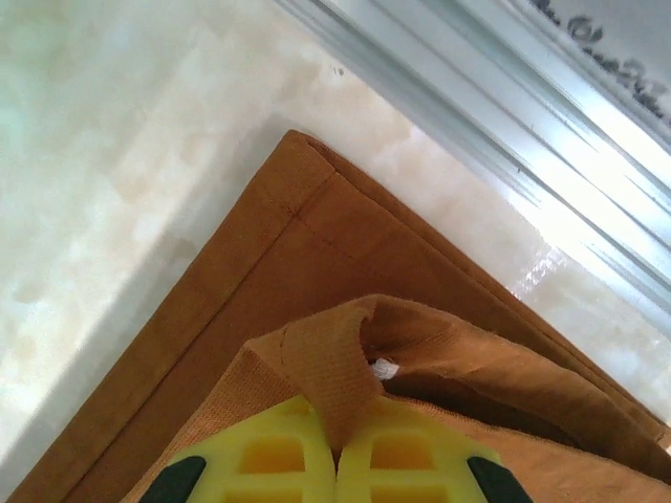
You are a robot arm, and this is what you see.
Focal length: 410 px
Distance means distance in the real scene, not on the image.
Input: Determine the distance from the spot at pixel <288, 178> to the spot at pixel <401, 414>. Roughly is fine. Reply in plain English.
Output: The distance separating the spot at pixel <288, 178> and the spot at pixel <401, 414> is roughly 8 centimetres.
Input: Can you tell how much farther the camera is from the spot at pixel <122, 387> than from the spot at pixel <401, 414>? Roughly is fine. Reply in plain English.
Output: The front-to-back separation from the spot at pixel <401, 414> back to the spot at pixel <122, 387> is 7 centimetres.
Input: how far is it the spot at pixel <611, 208> to the spot at pixel <39, 249>
Roughly is fine. Reply in plain English.
Output: The distance of the spot at pixel <611, 208> from the spot at pixel <39, 249> is about 20 centimetres.
